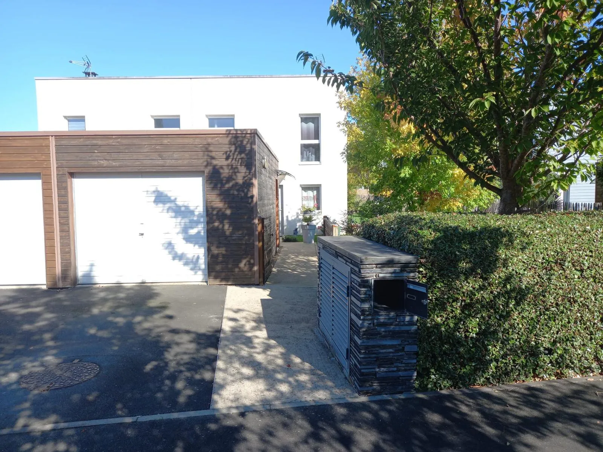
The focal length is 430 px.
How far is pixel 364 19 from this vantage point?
569 cm

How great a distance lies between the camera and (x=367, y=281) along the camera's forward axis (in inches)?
168

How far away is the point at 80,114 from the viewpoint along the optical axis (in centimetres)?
1808

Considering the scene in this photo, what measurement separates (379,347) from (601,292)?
2.60m

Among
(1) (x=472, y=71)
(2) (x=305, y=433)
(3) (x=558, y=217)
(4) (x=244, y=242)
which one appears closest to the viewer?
(2) (x=305, y=433)

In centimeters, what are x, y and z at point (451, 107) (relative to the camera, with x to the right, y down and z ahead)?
(217, -172, 621)

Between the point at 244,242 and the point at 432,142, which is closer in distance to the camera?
the point at 432,142

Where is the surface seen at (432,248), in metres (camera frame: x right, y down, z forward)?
(1.33, 0.23, 4.36)

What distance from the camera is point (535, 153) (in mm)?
5973

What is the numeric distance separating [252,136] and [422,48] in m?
4.17

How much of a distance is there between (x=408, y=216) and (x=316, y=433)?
3125 millimetres

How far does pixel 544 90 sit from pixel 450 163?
180 inches

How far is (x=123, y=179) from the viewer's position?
930 cm

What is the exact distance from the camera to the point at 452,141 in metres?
6.25

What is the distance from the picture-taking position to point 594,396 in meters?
4.31

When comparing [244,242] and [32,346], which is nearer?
[32,346]

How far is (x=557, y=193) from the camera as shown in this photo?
756cm

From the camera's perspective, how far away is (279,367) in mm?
5117

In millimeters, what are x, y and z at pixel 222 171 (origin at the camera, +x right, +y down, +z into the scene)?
(-1686, -1169, 9180)

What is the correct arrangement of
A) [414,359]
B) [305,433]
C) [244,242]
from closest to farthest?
[305,433] < [414,359] < [244,242]

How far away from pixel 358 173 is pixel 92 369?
1532cm

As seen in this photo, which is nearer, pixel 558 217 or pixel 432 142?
pixel 558 217

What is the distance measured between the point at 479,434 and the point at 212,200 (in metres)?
6.94
